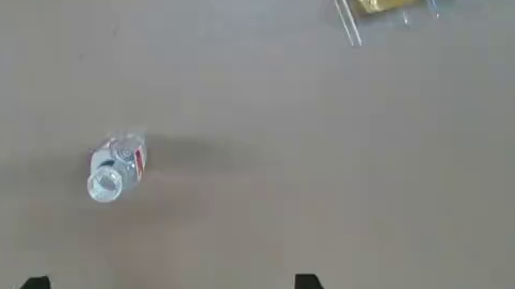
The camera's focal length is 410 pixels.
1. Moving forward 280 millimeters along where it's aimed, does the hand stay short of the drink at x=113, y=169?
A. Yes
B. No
A
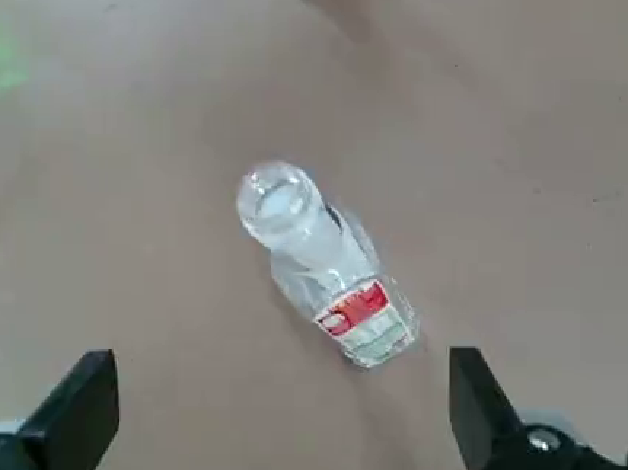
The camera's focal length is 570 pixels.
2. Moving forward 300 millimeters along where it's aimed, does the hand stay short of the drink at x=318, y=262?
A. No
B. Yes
A
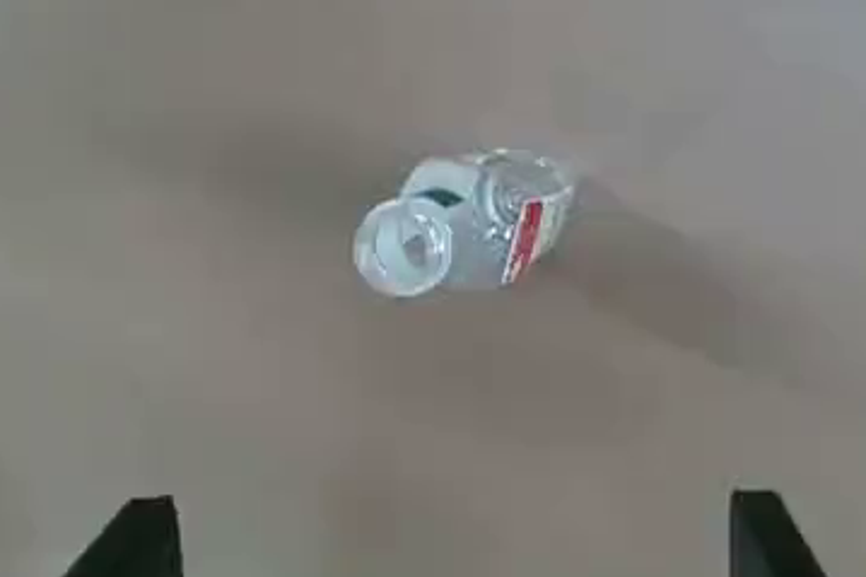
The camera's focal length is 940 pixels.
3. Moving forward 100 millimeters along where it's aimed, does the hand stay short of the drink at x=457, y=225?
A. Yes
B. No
A
